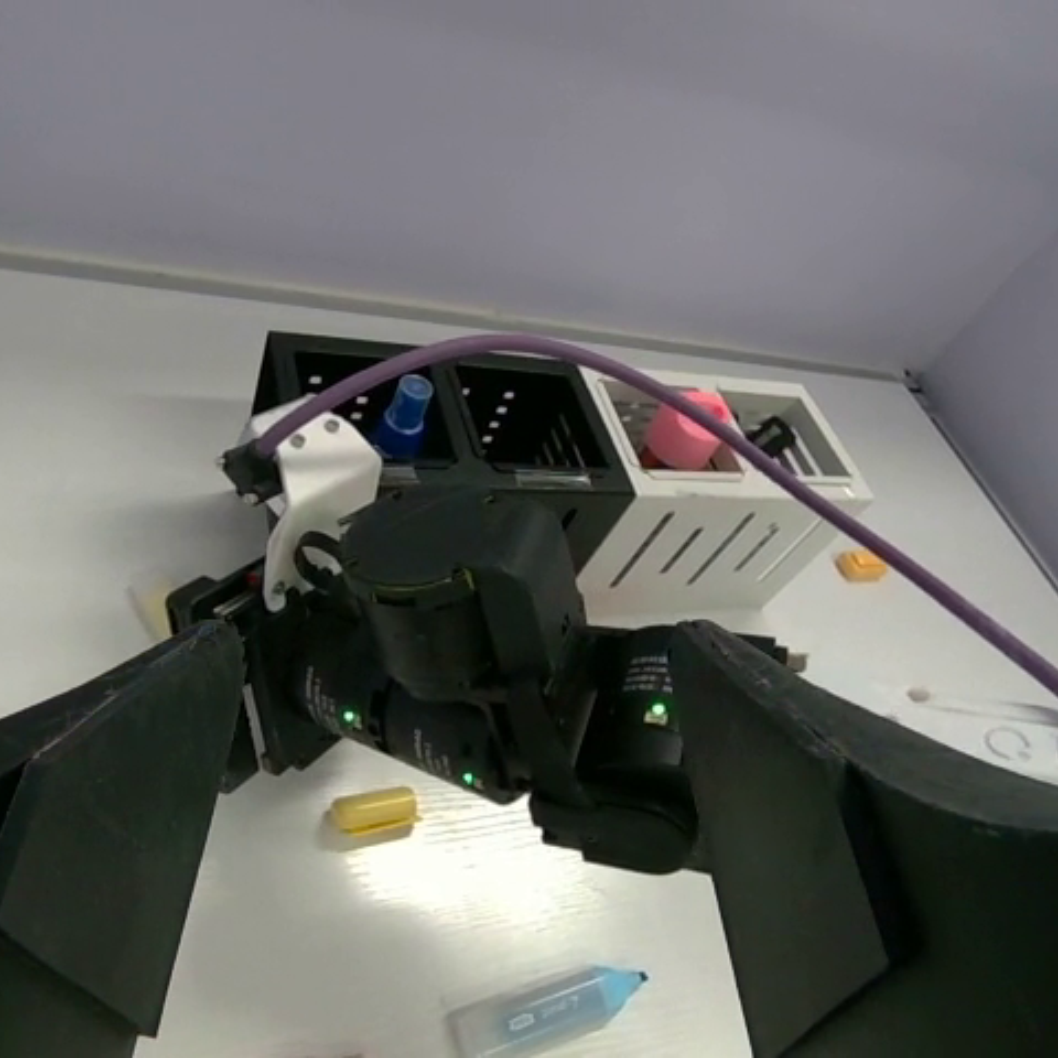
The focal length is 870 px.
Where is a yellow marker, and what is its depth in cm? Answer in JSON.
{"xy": [380, 810], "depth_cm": 42.4}
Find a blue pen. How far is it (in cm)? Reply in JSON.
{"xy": [532, 1019], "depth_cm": 39.5}
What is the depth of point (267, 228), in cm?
66.6
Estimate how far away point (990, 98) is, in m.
0.723
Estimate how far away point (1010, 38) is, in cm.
68.4
